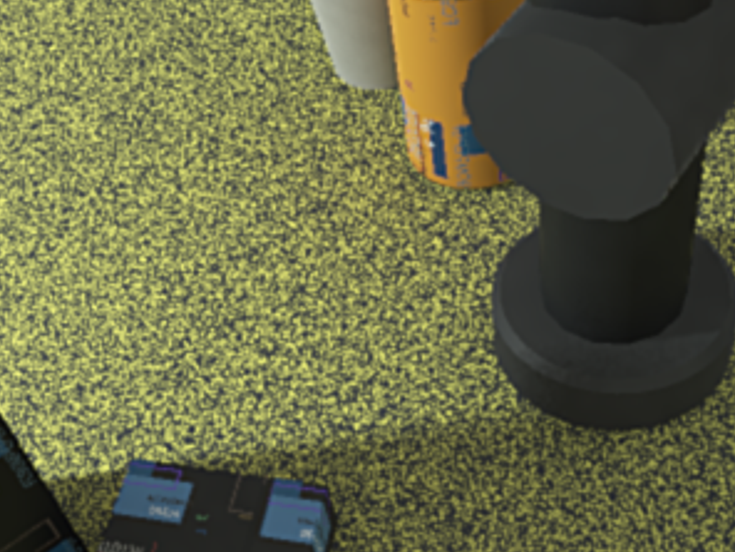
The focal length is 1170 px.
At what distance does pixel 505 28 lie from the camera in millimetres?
370

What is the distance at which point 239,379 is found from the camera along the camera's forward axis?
527 mm

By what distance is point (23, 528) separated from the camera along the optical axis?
412 mm

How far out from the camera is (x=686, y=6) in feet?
1.18

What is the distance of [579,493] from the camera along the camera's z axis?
47.2cm
